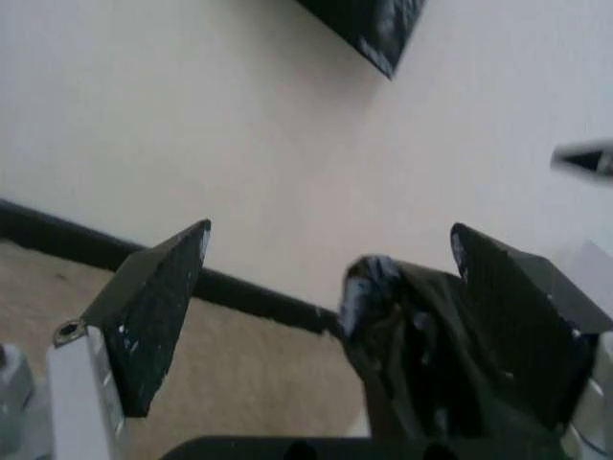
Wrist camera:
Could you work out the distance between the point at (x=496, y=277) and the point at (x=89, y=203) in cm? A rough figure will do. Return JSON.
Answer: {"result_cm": 53}
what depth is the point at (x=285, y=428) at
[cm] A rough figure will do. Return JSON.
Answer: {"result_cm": 51}
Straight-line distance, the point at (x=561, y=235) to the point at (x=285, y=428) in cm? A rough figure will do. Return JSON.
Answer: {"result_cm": 75}
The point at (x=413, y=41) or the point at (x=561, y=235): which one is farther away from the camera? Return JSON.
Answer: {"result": "point at (x=561, y=235)"}
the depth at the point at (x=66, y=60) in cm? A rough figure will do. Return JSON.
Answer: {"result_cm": 37}
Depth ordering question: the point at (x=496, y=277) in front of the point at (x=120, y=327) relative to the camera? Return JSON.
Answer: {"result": false}
